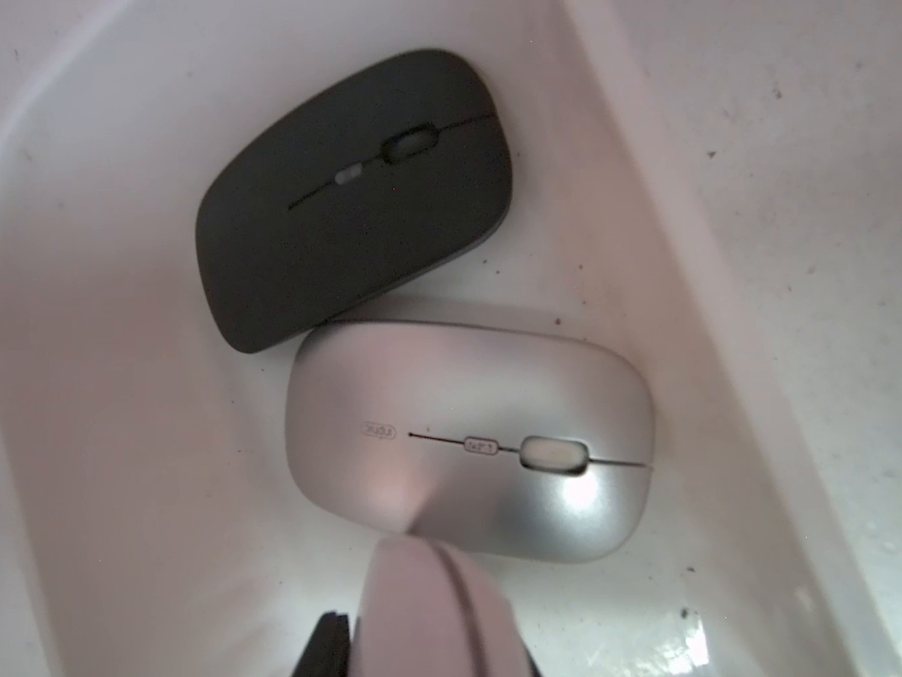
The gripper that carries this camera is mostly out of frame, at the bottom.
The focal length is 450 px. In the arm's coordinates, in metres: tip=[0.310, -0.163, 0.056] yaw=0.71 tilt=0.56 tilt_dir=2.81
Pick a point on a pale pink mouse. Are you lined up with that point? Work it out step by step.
Pale pink mouse: at (416, 675)
Where the gripper would land: (434, 642)
Gap right in the image ~ 0.004 m
Gap up in the image ~ 0.007 m (measured parallel to the ground, though from here the point appears below the landing spot)
Image right, in the arm's axes = (cos(yaw), sin(yaw)) = (cos(0.71), sin(0.71)) = (0.758, 0.652)
Image up, in the arm's axes = (-sin(yaw), cos(yaw)) = (-0.652, 0.758)
Move = gap right * image right + gap up * image up = 0.004 * (0.758, 0.652) + 0.007 * (-0.652, 0.758) = (-0.002, 0.008) m
Goal = tip + move = (0.310, -0.163) + (-0.002, 0.008) = (0.308, -0.155) m
Length of the move = sqrt((-0.002)**2 + 0.008**2) = 0.008 m
Lined up (within 0.02 m)? 0.008 < 0.02, so yes
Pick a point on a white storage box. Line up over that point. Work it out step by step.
White storage box: at (22, 287)
Where the gripper would land: (434, 642)
Gap right in the image ~ -0.120 m
Gap up in the image ~ 0.078 m
Image right, in the arm's axes = (cos(yaw), sin(yaw)) = (cos(0.71), sin(0.71)) = (0.758, 0.652)
Image up, in the arm's axes = (-sin(yaw), cos(yaw)) = (-0.652, 0.758)
Move = gap right * image right + gap up * image up = -0.120 * (0.758, 0.652) + 0.078 * (-0.652, 0.758) = (-0.142, -0.019) m
Goal = tip + move = (0.310, -0.163) + (-0.142, -0.019) = (0.168, -0.182) m
Length of the move = sqrt((-0.142)**2 + (-0.019)**2) = 0.143 m
Lined up to begin with (within 0.02 m)? 0.143 >= 0.02, so no
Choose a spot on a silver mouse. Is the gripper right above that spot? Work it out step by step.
Silver mouse: at (470, 439)
Where the gripper would land: (434, 642)
Gap right in the image ~ 0.003 m
Gap up in the image ~ 0.039 m
Image right, in the arm's axes = (cos(yaw), sin(yaw)) = (cos(0.71), sin(0.71)) = (0.758, 0.652)
Image up, in the arm's axes = (-sin(yaw), cos(yaw)) = (-0.652, 0.758)
Move = gap right * image right + gap up * image up = 0.003 * (0.758, 0.652) + 0.039 * (-0.652, 0.758) = (-0.023, 0.032) m
Goal = tip + move = (0.310, -0.163) + (-0.023, 0.032) = (0.287, -0.131) m
Length of the move = sqrt((-0.023)**2 + 0.032**2) = 0.039 m
Lined up (within 0.02 m)? 0.039 >= 0.02, so no
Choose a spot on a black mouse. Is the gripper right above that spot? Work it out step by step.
Black mouse: at (352, 200)
Where the gripper would land: (434, 642)
Gap right in the image ~ -0.031 m
Gap up in the image ~ 0.102 m
Image right, in the arm's axes = (cos(yaw), sin(yaw)) = (cos(0.71), sin(0.71)) = (0.758, 0.652)
Image up, in the arm's axes = (-sin(yaw), cos(yaw)) = (-0.652, 0.758)
Move = gap right * image right + gap up * image up = -0.031 * (0.758, 0.652) + 0.102 * (-0.652, 0.758) = (-0.090, 0.057) m
Goal = tip + move = (0.310, -0.163) + (-0.090, 0.057) = (0.220, -0.106) m
Length of the move = sqrt((-0.090)**2 + 0.057**2) = 0.107 m
Lined up (within 0.02 m)? 0.107 >= 0.02, so no
